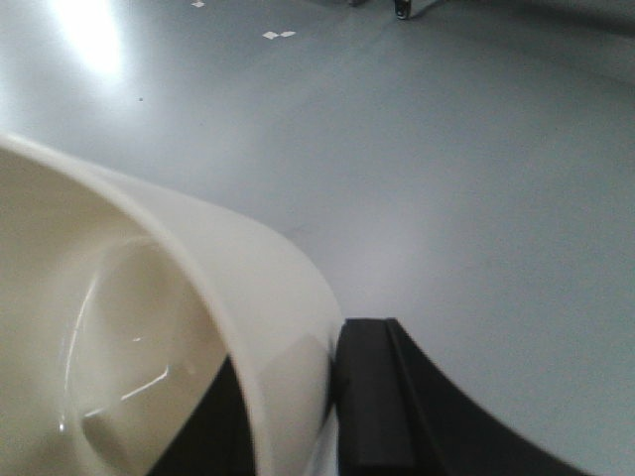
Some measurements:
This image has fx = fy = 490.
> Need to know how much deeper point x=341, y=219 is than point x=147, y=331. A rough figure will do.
around 48 in
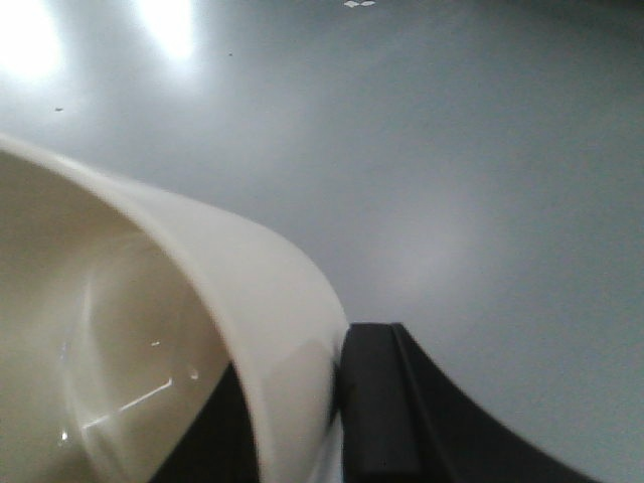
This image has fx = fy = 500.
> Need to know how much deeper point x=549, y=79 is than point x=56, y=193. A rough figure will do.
around 62 in
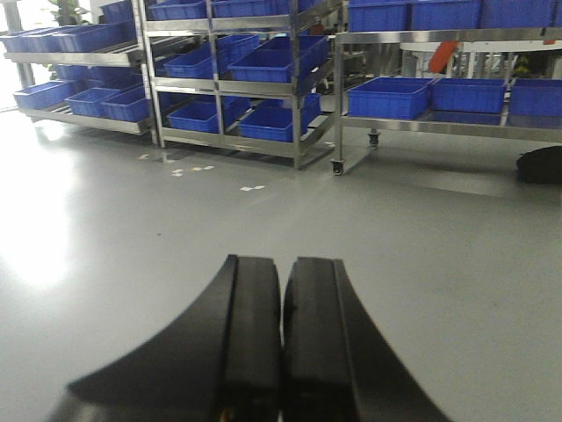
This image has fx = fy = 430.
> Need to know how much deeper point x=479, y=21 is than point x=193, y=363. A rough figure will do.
around 85 in
